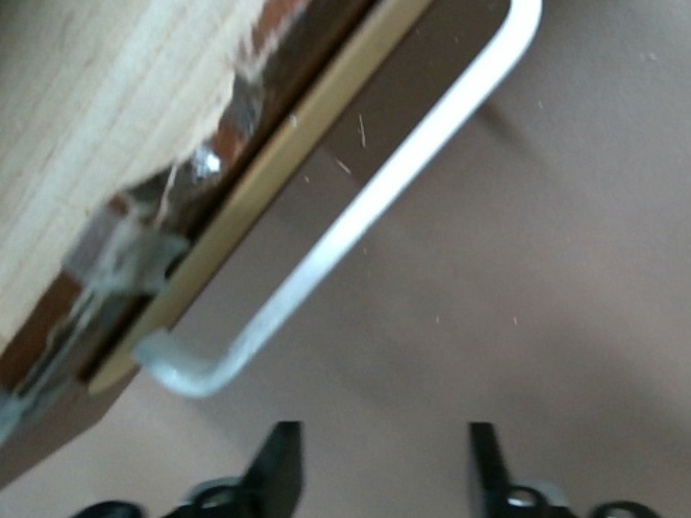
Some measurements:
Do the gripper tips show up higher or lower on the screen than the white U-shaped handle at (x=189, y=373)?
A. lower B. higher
A
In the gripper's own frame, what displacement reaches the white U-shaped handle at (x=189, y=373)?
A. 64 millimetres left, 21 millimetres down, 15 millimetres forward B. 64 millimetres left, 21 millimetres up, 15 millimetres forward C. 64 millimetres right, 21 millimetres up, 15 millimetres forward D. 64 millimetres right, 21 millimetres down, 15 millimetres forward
B
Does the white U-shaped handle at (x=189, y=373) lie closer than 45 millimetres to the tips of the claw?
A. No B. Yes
A
